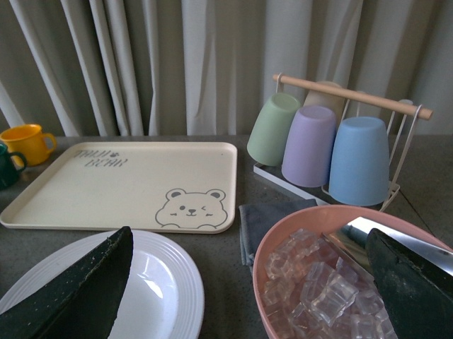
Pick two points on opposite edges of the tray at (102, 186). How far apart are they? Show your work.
Physical size ≈ 38.2 cm
Edge pixels: (27, 187), (235, 187)
Apparent size = 235 - 27 = 208 px
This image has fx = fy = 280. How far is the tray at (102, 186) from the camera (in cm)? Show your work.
Distance = focal length · physical size / apparent size = 280 · 38.2 / 208 = 51.4 cm
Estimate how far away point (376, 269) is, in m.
0.093
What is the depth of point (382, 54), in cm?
56.3
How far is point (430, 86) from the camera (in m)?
0.623
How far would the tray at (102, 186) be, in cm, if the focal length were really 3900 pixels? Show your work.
Distance = focal length · physical size / apparent size = 3900 · 38.2 / 208 = 716.2 cm
